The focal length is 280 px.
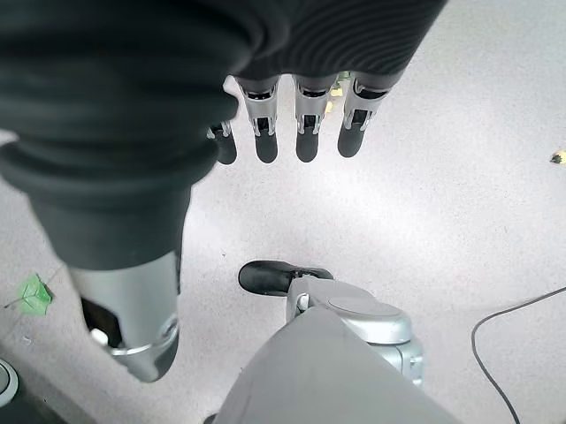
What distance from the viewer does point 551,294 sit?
562mm

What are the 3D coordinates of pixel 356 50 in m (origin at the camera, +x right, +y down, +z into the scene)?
(0.025, -0.050, 0.080)

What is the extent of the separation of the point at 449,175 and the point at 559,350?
412 mm

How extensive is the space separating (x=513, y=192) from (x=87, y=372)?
0.922 metres

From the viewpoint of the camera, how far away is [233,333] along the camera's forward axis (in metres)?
0.547

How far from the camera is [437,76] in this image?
597 millimetres

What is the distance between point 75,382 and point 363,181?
68.8 cm

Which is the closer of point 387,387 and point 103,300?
point 103,300

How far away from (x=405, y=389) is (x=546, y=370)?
2.191 feet

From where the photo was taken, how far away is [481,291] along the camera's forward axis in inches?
22.08

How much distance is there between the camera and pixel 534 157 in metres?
0.585

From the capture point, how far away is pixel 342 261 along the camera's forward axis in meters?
0.561

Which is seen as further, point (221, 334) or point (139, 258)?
point (221, 334)

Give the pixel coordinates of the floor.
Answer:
[460, 221]

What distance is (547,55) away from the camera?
0.605 m

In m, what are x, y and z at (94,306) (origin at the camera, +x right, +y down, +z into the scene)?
(-0.042, 0.019, 0.067)

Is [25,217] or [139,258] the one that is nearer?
[139,258]

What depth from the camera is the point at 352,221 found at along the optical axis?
22.39 inches
